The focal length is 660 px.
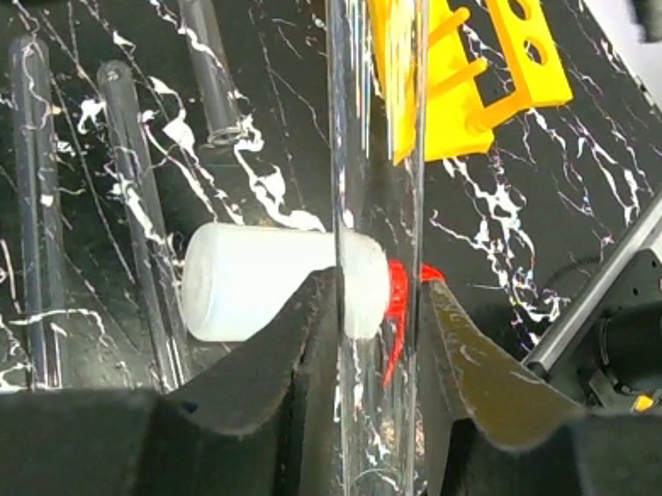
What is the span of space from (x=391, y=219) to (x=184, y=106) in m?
0.287

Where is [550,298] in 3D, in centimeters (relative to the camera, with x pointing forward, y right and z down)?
(49.1, 16.6, 3.8)

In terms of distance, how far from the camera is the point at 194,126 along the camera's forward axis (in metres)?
0.388

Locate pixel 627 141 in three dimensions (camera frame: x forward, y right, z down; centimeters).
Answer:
(58.4, 27.3, -9.8)

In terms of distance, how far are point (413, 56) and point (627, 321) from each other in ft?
1.376

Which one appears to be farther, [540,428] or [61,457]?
[540,428]

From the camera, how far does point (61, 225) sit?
34.1 centimetres

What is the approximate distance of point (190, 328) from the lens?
34.0 cm

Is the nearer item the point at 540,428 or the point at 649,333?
the point at 540,428

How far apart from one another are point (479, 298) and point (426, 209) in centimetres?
7.2

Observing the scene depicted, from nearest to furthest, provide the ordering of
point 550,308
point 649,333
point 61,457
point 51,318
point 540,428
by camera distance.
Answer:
point 61,457 → point 540,428 → point 51,318 → point 649,333 → point 550,308

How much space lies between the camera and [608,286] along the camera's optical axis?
0.514 m

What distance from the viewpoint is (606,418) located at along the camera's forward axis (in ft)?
0.120

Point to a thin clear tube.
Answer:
(375,51)

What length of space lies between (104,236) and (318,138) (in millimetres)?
146

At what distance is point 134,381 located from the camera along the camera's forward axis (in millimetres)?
342

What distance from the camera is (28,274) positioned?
330 millimetres

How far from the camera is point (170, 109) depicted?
383 mm
